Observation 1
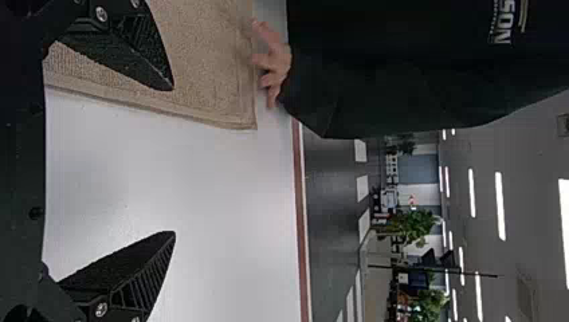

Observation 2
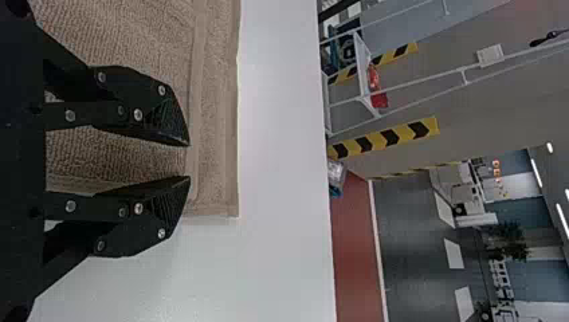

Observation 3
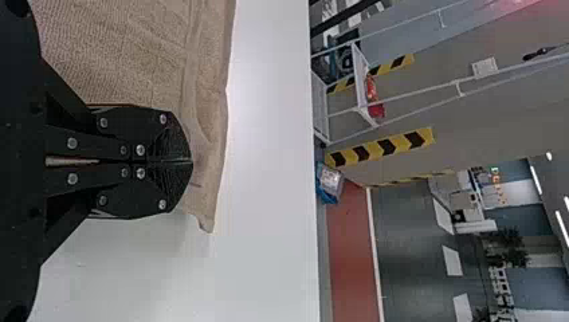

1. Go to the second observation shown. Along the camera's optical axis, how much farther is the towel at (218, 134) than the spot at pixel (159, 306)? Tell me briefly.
About 7.1 cm further away.
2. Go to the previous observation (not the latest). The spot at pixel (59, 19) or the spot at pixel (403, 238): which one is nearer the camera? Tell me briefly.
The spot at pixel (59, 19) is nearer the lens.
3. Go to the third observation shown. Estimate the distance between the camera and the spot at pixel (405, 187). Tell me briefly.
That's 431.7 cm.
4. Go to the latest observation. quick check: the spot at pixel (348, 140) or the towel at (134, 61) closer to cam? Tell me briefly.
Pretty sure it's the towel at (134, 61).
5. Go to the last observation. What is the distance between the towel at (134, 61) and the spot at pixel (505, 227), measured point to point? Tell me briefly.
Just about 1338.9 cm.
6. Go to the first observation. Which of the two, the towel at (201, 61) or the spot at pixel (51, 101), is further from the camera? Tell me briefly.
The towel at (201, 61) is the farther one.
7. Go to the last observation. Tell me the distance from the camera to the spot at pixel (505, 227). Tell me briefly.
1060.3 cm.
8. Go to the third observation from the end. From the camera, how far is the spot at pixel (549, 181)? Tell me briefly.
I'd estimate 355.6 cm.
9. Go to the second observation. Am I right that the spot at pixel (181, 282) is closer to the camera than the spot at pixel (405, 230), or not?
yes
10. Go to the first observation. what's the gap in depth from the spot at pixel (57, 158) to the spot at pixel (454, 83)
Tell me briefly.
It's 36.8 cm deeper.
